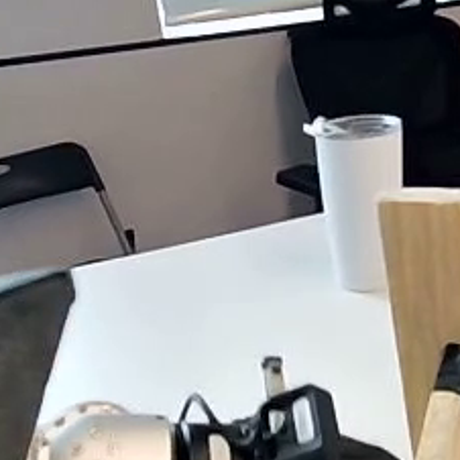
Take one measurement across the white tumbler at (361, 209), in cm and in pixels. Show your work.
True size ≈ 17.5 cm
Endpoints: (352, 117), (369, 289)
Size in pixels = √((369 - 352)² + (289 - 117)²) = 173 px
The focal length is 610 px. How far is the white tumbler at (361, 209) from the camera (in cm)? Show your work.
Depth = focal length × true size / size in pixels = 610 × 17.5 / 173 = 61.7 cm
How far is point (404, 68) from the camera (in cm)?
159.7
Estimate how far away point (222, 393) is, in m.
0.508
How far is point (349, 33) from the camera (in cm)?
155.5
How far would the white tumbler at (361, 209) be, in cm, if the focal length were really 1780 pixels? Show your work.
Depth = focal length × true size / size in pixels = 1780 × 17.5 / 173 = 180.1 cm
